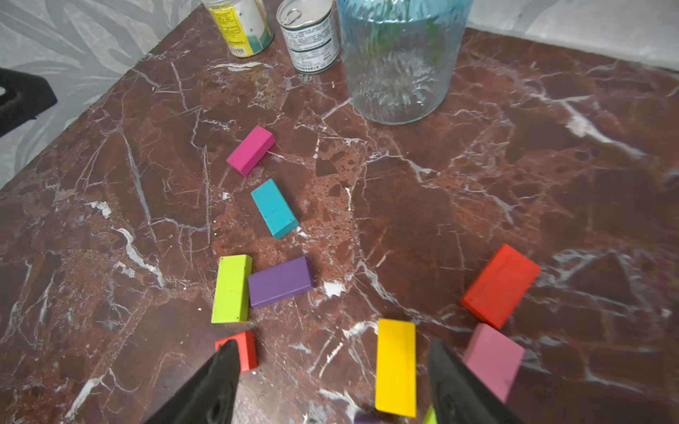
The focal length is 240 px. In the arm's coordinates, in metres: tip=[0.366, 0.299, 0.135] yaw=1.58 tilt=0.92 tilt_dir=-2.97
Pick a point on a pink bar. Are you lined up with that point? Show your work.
Pink bar: pixel (492, 361)
Spot straight below the gripper: (362, 340)
Offset right in the image ≈ 0.097 m
Offset up in the image ≈ -0.012 m
Image right, in the arm's axes = (cos(yaw), sin(yaw)) = (cos(1.58), sin(1.58)) = (-0.009, 1.000)
Image up, in the arm's axes = (-sin(yaw), cos(yaw)) = (-1.000, -0.009)
Move = offset right × image right + offset up × image up = 0.097 × (-0.009, 1.000) + (-0.012) × (-1.000, -0.009) = (0.011, 0.097) m
Target = tip + move = (0.366, 0.299) + (0.011, 0.097) = (0.377, 0.396) m
Distance to move = √(0.011² + 0.097²) = 0.098 m
Lined up (within 0.02 m)? 0.098 ≥ 0.02, so no
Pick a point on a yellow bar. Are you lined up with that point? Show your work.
Yellow bar: pixel (396, 366)
Spot straight below the gripper: (362, 340)
Offset right in the image ≈ 0.028 m
Offset up in the image ≈ -0.016 m
Image right, in the arm's axes = (cos(yaw), sin(yaw)) = (cos(1.58), sin(1.58)) = (-0.009, 1.000)
Image up, in the arm's axes = (-sin(yaw), cos(yaw)) = (-1.000, -0.009)
Move = offset right × image right + offset up × image up = 0.028 × (-0.009, 1.000) + (-0.016) × (-1.000, -0.009) = (0.016, 0.028) m
Target = tip + move = (0.366, 0.299) + (0.016, 0.028) = (0.382, 0.327) m
Distance to move = √(0.016² + 0.028²) = 0.032 m
Lined up (within 0.02 m)? 0.032 ≥ 0.02, so no
